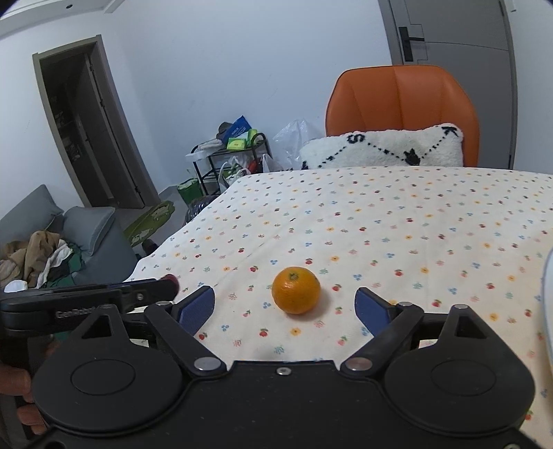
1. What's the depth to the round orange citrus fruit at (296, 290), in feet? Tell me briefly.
Close to 0.6 feet.
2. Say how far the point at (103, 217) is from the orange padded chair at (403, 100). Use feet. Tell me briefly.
roughly 5.1 feet
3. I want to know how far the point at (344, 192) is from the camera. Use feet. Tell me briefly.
Roughly 1.2 feet.
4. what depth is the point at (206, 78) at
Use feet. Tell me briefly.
5.8 feet, roughly.
